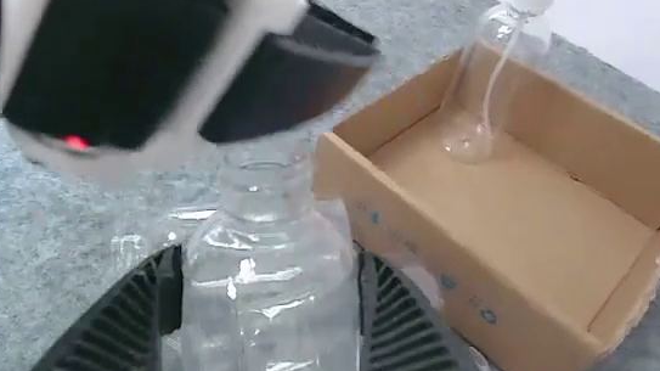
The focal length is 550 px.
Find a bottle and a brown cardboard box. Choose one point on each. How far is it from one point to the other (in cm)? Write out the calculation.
Bottle: pixel (513, 31), depth ≈ 29.8 cm
Brown cardboard box: pixel (540, 237), depth ≈ 31.9 cm
Gap across the image ≈ 11.8 cm
Depth gap = 31.9 - 29.8 = 2.1 cm
Straight-line distance = √(gap across the image² + depth gap²) = √(11.8² + 2.1²) = 12.0 cm
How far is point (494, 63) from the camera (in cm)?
31.5
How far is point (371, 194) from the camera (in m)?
0.27
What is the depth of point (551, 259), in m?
0.31
